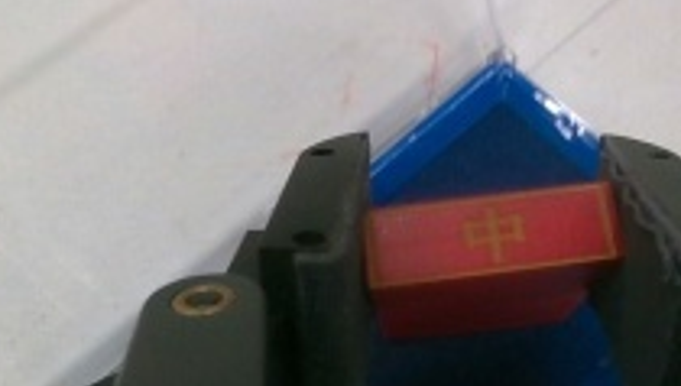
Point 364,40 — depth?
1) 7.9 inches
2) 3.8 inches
1

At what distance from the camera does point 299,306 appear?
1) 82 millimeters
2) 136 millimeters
1

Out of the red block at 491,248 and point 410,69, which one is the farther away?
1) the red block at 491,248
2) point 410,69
2

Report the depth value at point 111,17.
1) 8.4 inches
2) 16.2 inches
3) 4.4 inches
1

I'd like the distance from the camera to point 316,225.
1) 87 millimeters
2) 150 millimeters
1

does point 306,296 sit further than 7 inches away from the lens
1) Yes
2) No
2

